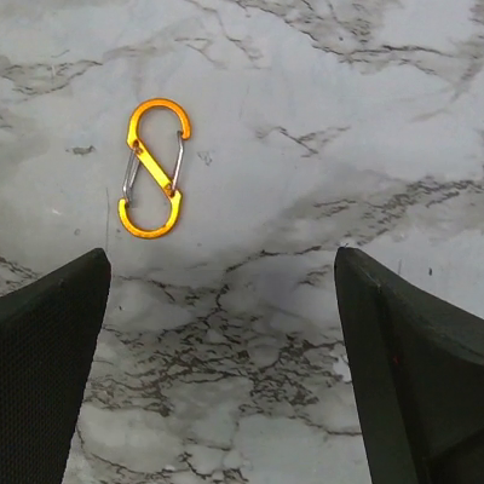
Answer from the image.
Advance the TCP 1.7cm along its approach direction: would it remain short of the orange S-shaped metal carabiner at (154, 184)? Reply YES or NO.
YES.
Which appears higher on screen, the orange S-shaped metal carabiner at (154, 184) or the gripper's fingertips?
The orange S-shaped metal carabiner at (154, 184).
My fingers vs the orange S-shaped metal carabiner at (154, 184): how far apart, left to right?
Left 2.6cm.
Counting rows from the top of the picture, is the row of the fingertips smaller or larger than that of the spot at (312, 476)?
Smaller.
